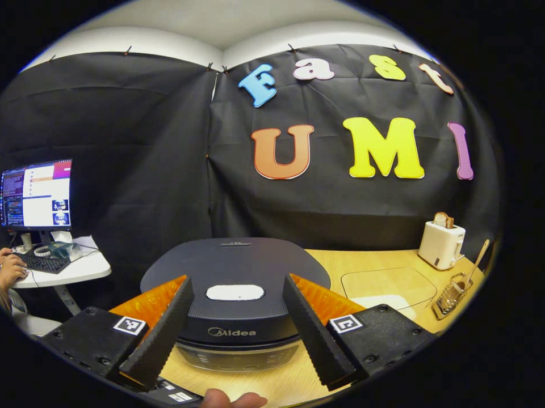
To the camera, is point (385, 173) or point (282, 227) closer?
point (385, 173)

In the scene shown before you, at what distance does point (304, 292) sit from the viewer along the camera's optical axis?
0.12 meters

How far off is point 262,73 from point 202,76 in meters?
0.40

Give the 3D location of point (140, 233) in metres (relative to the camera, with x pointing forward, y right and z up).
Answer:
(0.688, -0.627, -0.163)

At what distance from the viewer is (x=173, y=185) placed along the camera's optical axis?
2.587 ft

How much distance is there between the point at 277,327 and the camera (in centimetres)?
12.1

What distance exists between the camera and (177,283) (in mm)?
121

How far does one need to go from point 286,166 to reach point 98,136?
874 millimetres

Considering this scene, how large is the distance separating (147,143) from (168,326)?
0.90m

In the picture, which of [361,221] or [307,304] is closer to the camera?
[307,304]

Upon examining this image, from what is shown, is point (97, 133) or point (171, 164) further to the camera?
point (171, 164)

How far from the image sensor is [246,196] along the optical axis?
0.82 meters

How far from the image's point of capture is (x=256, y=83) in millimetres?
791

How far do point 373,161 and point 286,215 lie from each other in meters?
0.43

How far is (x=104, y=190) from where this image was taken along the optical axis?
0.54 m

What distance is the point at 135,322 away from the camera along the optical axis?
5.1 cm

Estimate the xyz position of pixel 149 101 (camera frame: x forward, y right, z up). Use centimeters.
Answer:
(60.5, -58.1, 60.3)
